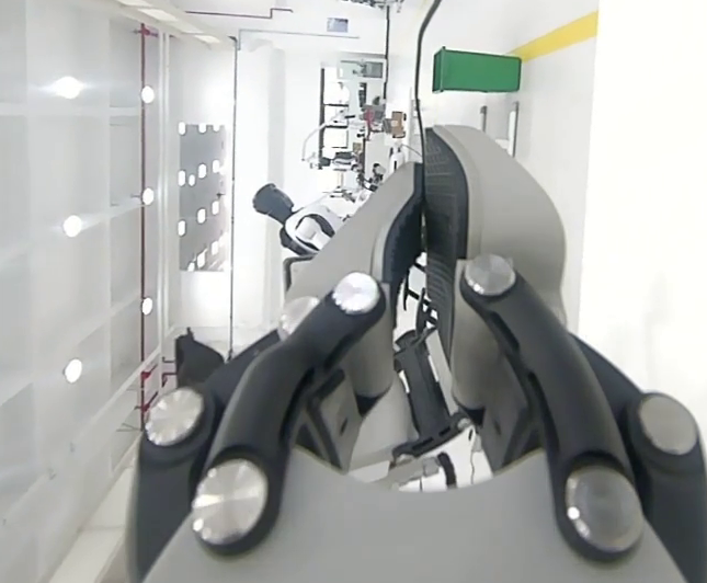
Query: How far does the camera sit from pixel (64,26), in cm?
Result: 578.9
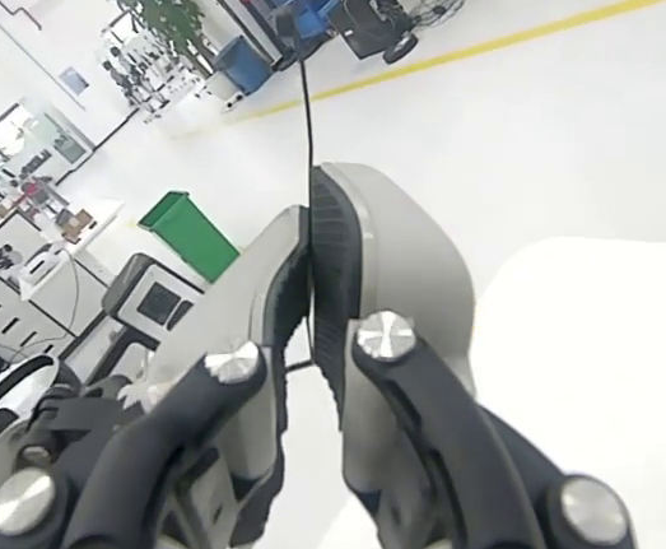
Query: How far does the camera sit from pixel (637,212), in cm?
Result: 141.9
